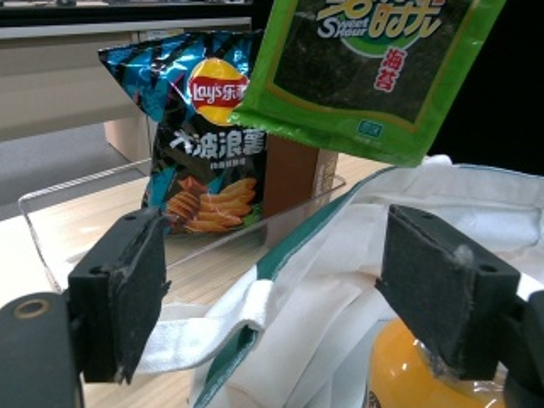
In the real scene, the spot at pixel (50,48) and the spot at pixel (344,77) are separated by 1.439 m, point to point.
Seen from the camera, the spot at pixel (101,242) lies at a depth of 0.078 m.
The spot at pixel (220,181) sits 0.324 m from the camera.
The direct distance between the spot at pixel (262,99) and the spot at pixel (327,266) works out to 0.155 m.
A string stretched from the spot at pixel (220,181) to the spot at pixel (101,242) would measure 0.248 m.
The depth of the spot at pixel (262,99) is 0.194 m.
